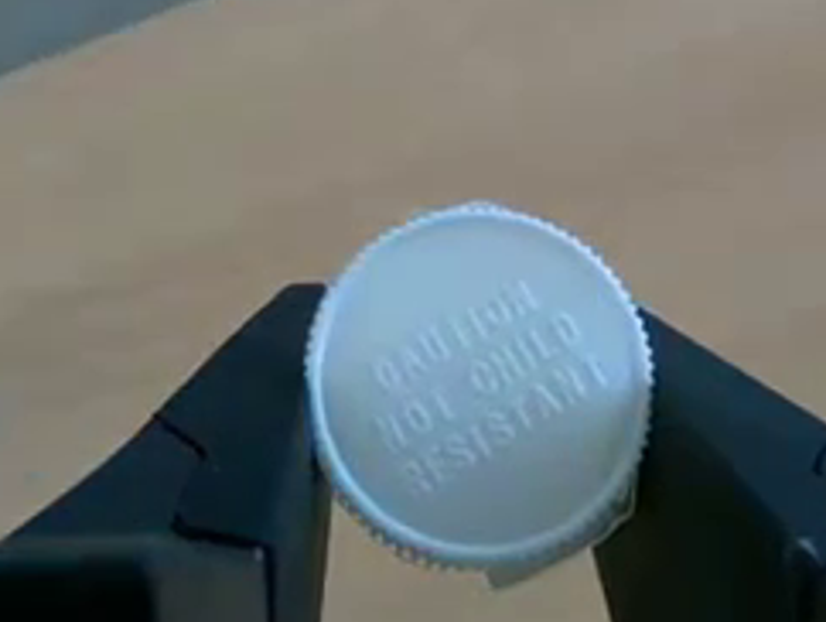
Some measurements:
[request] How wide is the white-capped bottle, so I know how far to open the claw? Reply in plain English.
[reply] The width of the white-capped bottle is 1.1in.
